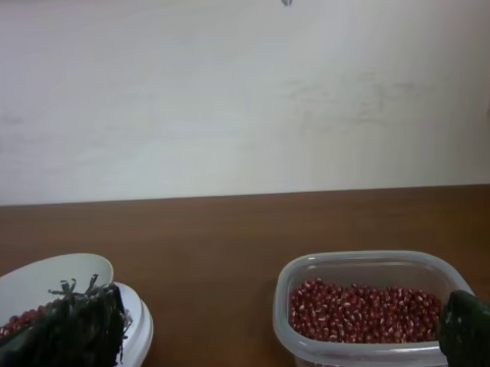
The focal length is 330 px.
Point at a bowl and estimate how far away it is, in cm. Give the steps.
Location: (16, 292)
Opposite edges: (17, 269), (36, 307)
Apparent size = √((36 - 17)² + (307 - 269)²) = 42 px
Physical size ≈ 4.1 cm
Depth = focal length × physical size / apparent size = 330 × 4.1 / 42 = 32.2 cm
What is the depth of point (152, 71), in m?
0.57
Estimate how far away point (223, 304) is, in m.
0.38
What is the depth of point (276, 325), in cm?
25.3
